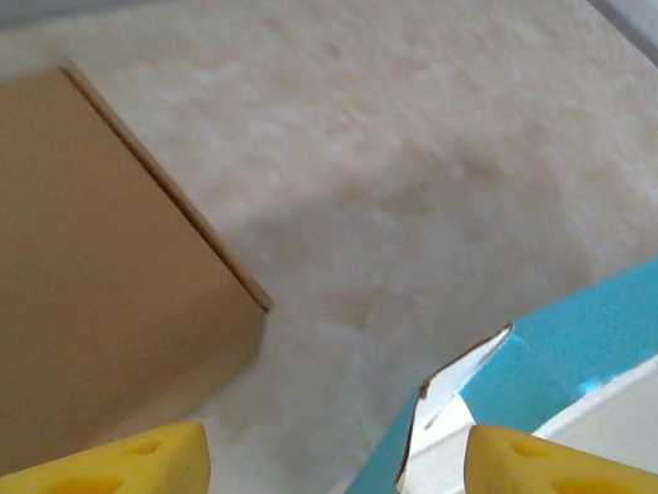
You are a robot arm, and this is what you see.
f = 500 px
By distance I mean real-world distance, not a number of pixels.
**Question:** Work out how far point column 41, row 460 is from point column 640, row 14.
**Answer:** 73.5 cm

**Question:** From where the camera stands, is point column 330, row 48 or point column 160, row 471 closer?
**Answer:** Point column 160, row 471

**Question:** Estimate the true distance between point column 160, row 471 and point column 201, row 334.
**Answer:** 12.3 cm

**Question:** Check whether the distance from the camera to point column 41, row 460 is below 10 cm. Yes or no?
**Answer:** No

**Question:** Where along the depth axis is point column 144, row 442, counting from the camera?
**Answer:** 8.1 cm

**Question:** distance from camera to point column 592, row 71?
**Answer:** 49.5 cm

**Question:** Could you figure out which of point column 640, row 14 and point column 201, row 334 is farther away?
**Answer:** Point column 640, row 14

